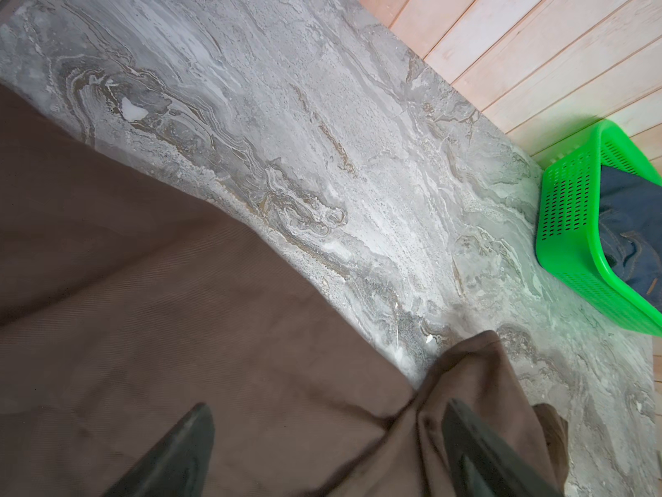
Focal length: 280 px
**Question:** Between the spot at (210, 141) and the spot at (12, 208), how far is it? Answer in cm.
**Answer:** About 15.1 centimetres.

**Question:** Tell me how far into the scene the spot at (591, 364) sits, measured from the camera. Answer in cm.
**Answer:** About 49.6 centimetres from the camera.

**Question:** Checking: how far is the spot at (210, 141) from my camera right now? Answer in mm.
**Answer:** 275 millimetres.

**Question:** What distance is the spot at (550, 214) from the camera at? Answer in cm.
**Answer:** Somewhere near 46.6 centimetres.

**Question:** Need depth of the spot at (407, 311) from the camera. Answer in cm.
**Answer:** The spot at (407, 311) sits about 34.1 centimetres away.

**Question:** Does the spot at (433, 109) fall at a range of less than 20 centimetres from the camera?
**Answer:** nope

